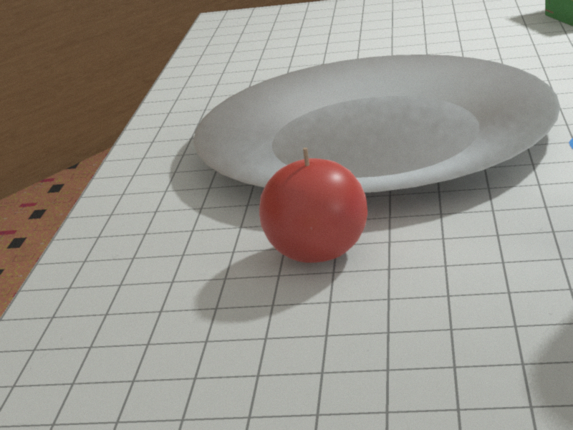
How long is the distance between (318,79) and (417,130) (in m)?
0.13

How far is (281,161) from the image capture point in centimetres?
67.9

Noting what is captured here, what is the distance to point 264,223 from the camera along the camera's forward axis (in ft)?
1.77

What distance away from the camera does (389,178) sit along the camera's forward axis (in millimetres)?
620

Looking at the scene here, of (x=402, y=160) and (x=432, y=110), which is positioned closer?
(x=402, y=160)

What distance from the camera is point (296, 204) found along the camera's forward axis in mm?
521

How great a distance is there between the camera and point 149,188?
677 millimetres

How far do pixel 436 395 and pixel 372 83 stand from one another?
0.40 meters

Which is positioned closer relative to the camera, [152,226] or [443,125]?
[152,226]

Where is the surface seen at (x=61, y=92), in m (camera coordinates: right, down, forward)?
(-0.649, -0.355, 2.784)

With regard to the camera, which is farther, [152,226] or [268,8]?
[268,8]

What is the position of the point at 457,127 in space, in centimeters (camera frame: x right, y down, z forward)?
(12.3, -6.3, 69.4)

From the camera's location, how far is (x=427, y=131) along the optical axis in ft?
2.28

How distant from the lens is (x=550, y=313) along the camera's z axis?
1.569 feet

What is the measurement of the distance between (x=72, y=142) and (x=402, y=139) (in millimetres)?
2285

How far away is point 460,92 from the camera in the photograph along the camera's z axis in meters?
0.74

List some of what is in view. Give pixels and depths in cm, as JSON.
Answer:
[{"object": "plate", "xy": [381, 120], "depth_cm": 72.5}]

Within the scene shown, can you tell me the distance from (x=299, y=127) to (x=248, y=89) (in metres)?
0.07
